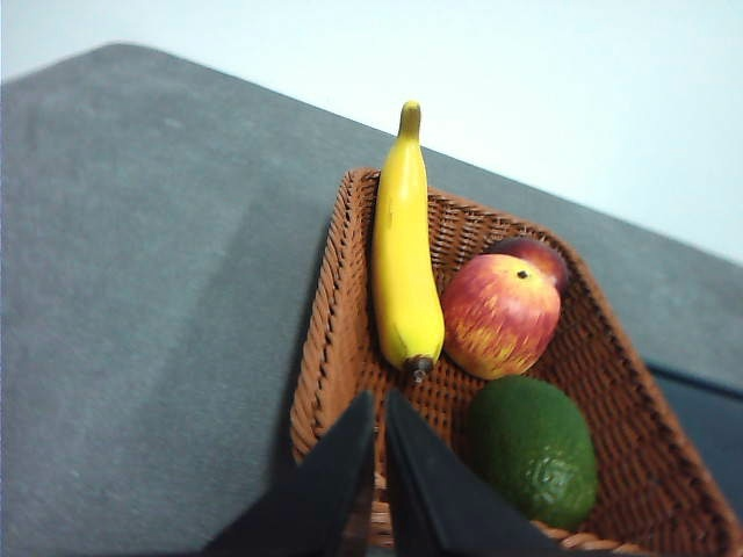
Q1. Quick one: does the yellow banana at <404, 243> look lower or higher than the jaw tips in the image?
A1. higher

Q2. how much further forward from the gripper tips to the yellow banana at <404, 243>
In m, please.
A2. 0.219 meters

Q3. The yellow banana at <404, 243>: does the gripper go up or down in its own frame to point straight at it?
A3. down

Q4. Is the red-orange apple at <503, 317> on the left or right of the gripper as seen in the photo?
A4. right

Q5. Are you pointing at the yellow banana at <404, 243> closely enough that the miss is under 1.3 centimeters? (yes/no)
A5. no

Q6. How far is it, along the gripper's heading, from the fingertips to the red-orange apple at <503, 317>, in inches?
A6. 6.5 inches

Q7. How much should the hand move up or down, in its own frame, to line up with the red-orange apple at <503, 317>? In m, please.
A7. down: 0.053 meters

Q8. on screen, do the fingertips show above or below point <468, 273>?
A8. below

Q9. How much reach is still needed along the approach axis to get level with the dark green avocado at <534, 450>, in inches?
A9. 3.2 inches

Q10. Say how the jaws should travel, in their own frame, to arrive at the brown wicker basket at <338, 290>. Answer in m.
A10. left: 0.021 meters; down: 0.024 meters; forward: 0.134 meters

